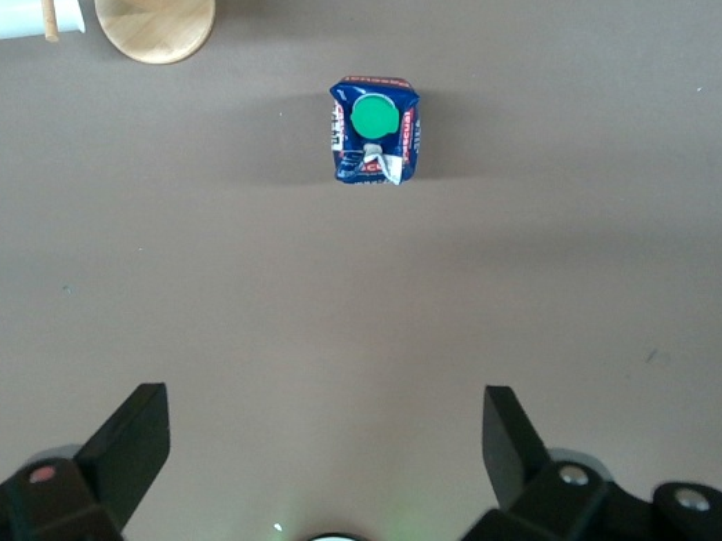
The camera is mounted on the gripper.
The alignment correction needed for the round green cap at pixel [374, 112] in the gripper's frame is 2.1 cm right and 11.7 cm up.
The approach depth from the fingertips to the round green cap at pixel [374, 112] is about 24.0 cm.
